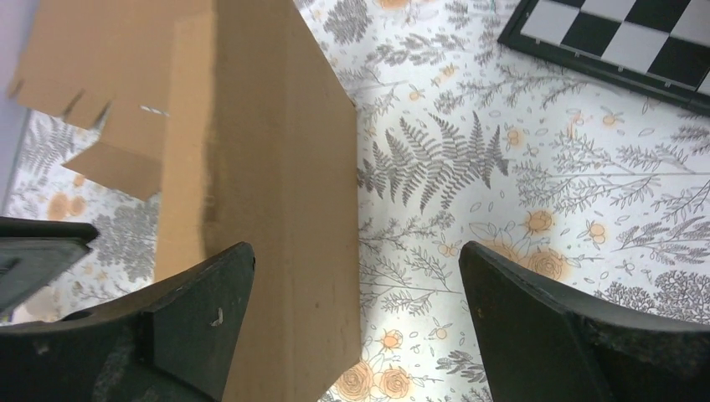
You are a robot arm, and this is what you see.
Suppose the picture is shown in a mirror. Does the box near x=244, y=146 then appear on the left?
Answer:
No.
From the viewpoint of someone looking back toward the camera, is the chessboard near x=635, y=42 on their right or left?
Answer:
Left.
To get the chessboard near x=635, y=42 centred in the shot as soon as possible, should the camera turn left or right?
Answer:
Right.
